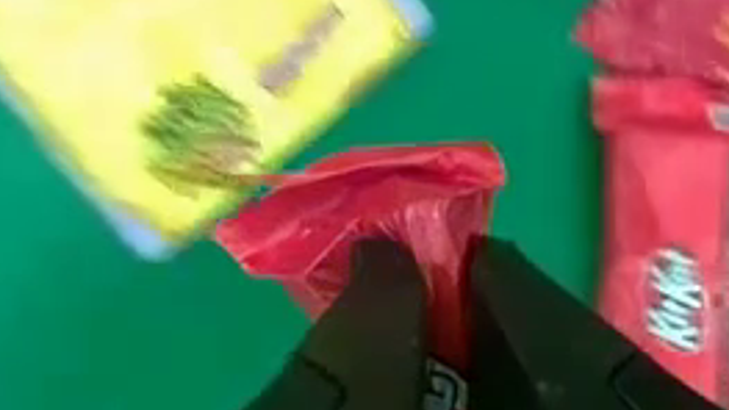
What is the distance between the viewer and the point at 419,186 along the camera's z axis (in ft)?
0.341

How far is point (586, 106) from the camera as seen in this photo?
0.668 feet

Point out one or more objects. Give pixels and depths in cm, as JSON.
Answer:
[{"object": "yellow packet", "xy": [159, 23], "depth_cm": 18.1}]

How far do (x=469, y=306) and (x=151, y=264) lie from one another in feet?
0.379

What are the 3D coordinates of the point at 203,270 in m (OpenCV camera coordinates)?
(-0.034, 0.014, 0.192)

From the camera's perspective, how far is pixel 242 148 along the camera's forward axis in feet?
0.611

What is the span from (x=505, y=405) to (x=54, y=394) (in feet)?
0.457

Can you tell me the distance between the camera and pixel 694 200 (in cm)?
19.4

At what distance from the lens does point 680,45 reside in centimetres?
19.6

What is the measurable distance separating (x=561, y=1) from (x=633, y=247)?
2.22 inches

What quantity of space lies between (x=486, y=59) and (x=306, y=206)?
0.341 ft

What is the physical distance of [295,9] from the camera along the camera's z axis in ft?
0.617

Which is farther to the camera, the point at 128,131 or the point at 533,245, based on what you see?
the point at 533,245

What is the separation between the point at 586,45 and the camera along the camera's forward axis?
0.664 feet

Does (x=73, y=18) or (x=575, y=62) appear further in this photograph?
(x=575, y=62)

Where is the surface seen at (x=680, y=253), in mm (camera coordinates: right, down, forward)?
(66, 10, 193)

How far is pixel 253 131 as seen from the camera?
0.187 metres
